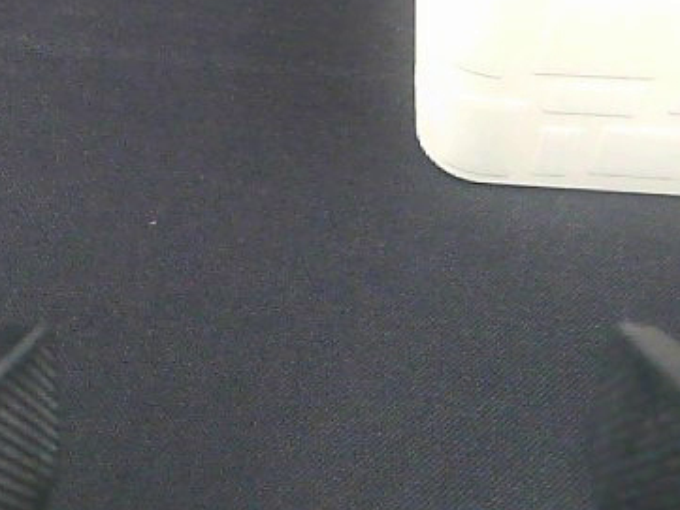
Is it the white bin near [645, 47] or the dark worktop near [98, 108] that's closer to the camera? Answer: the white bin
Taking the spot at [648, 471] as the closer one, how much farther is the spot at [445, 330], in m? Answer: 0.294 meters
How far does the spot at [575, 420] lie from the point of view of this shot, in m? Answer: 0.380 meters
What's the range from the camera to the spot at [21, 279], in m? Answer: 0.409 meters
the camera and the spot at [49, 215] less than 1 meter apart? (yes/no) Answer: yes
